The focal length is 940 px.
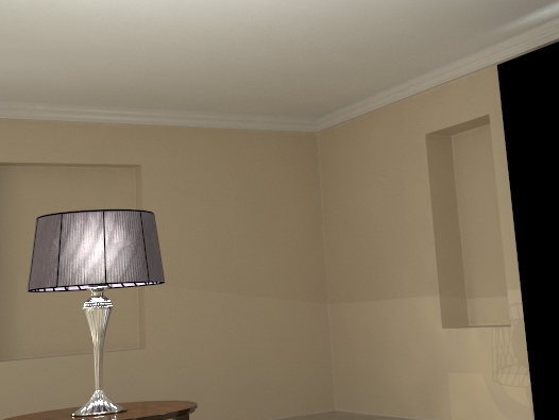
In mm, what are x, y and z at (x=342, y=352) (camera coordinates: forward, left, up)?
(7562, -504, -1113)

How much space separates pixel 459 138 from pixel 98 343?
3796mm

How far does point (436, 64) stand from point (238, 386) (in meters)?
2.86

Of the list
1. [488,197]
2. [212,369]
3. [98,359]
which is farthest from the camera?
[212,369]

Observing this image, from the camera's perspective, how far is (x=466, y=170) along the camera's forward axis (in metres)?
6.52

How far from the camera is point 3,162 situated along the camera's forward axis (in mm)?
6696

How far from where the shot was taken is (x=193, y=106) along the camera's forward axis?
7.20 meters

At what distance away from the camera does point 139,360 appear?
6.98m

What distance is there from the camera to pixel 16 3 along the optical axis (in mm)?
4658

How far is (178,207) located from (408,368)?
208 cm

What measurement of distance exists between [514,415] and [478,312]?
2.77 ft

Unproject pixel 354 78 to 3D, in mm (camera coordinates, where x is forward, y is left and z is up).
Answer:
(6536, -524, 922)

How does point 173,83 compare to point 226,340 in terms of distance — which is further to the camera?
point 226,340

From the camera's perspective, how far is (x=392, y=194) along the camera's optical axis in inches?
272

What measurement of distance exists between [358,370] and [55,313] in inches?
89.8

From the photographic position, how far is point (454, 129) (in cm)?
640

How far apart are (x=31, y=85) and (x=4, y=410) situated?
2143 mm

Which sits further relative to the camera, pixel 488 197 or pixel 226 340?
pixel 226 340

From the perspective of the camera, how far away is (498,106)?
5.85 metres

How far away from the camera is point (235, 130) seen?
7543 mm

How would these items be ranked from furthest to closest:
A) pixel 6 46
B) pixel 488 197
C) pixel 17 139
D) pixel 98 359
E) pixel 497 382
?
1. pixel 17 139
2. pixel 488 197
3. pixel 497 382
4. pixel 6 46
5. pixel 98 359

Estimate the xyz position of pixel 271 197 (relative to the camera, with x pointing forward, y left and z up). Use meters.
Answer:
(7.62, 0.06, 0.11)

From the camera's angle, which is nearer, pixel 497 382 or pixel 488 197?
pixel 497 382
